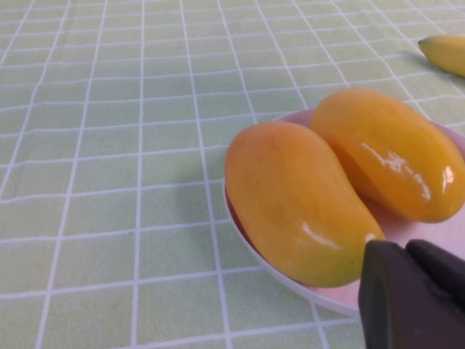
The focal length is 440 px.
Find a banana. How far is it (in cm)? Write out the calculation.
Pixel: (447, 53)
Opposite edges: (441, 35), (441, 69)
Size in the image = 69 − 35 = 34 px
True size ≈ 3.3 cm
Distance from the camera = focal length × true size ÷ size in the image = 440 × 3.3 ÷ 34 = 42.7 cm
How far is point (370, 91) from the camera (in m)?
0.288
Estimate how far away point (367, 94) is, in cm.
28.0
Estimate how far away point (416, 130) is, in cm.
24.9
